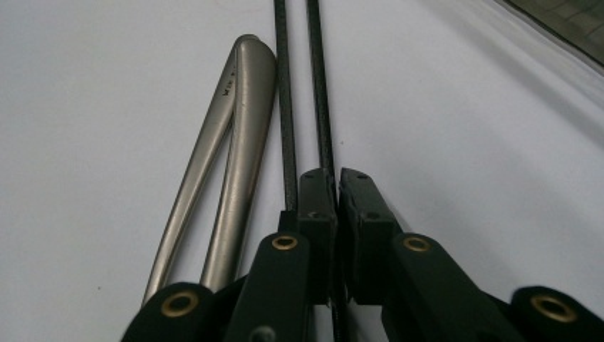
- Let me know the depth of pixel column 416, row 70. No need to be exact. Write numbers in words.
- One hundred thirty-two millimetres.
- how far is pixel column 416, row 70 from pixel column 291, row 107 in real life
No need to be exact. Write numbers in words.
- Fifty-six millimetres.
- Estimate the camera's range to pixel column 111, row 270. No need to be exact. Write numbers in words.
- One hundred five millimetres.
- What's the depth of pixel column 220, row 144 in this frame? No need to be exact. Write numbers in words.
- One hundred twenty-four millimetres.
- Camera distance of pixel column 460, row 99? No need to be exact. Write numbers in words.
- One hundred twenty-five millimetres.
